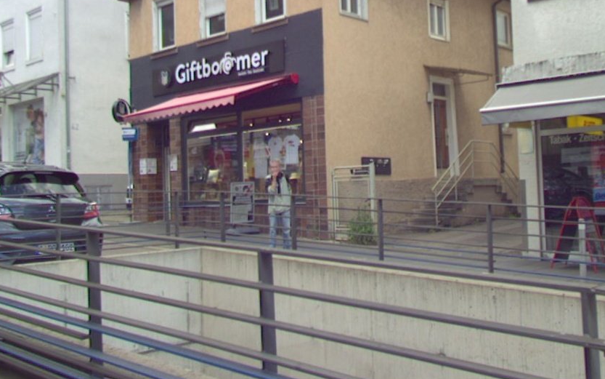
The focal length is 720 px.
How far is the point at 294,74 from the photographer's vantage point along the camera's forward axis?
15888 millimetres

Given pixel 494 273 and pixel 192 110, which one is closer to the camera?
pixel 494 273

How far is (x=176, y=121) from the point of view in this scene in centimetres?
1885

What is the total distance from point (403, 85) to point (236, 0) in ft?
14.8

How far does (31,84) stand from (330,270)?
1615 cm

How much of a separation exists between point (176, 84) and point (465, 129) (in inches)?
308

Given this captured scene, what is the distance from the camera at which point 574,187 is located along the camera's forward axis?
39.5ft

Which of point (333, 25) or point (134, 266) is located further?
point (333, 25)

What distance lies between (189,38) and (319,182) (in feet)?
18.9

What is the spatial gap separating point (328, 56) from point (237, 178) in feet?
13.6

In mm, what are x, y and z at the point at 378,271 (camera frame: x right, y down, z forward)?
(1161, 1208, 11155)

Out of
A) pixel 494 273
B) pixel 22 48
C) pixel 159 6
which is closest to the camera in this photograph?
pixel 494 273

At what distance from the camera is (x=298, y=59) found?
15.9 meters

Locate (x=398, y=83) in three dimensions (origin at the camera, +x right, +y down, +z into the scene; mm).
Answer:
(2329, -2487, 17371)

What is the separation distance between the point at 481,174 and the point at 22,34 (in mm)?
15887

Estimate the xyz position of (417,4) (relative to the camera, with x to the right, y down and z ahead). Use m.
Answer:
(2.95, -4.57, 18.16)

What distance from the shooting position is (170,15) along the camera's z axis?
21.2 m

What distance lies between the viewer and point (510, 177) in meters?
21.4

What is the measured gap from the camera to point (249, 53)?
17.1 meters

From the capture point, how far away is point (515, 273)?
1103 cm

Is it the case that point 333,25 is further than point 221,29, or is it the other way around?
point 221,29

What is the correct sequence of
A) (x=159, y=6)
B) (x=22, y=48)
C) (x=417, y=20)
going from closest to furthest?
(x=417, y=20), (x=159, y=6), (x=22, y=48)

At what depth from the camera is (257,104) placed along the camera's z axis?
55.2ft
